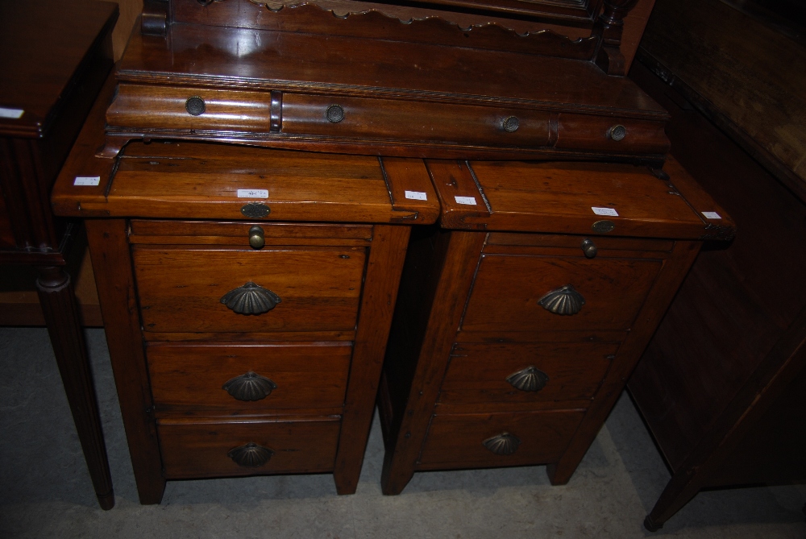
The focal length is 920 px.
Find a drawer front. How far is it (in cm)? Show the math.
Position in the image: (415, 121)
Endpoints: (284, 114), (548, 130)
Size in pixels = sqrt((548 - 284)**2 + (130 - 114)**2) = 264 px
Real size ~ 46.1 cm
Distance from the camera = focal length * real size / size in pixels = 920 * 46.1 / 264 = 160.7 cm
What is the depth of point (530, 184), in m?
1.639
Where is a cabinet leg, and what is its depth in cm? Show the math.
Position in the image: (75, 375)
Endpoints: (51, 266), (109, 507)
Size in pixels = sqrt((109 - 51)**2 + (507 - 266)**2) = 248 px
Real size ~ 44.9 cm
Distance from the camera = focal length * real size / size in pixels = 920 * 44.9 / 248 = 166.6 cm
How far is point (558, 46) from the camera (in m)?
1.835
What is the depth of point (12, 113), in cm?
138.9
